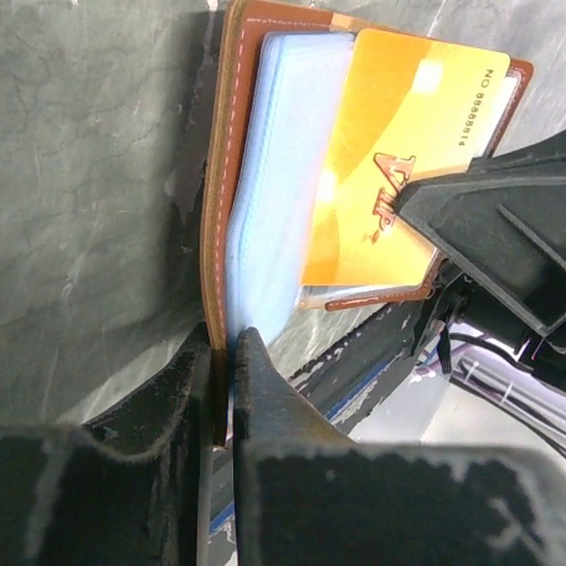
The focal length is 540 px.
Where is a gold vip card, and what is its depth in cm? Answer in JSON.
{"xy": [422, 87], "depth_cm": 15.4}
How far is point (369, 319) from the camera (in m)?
0.313
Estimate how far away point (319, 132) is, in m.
0.138
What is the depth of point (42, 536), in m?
0.032
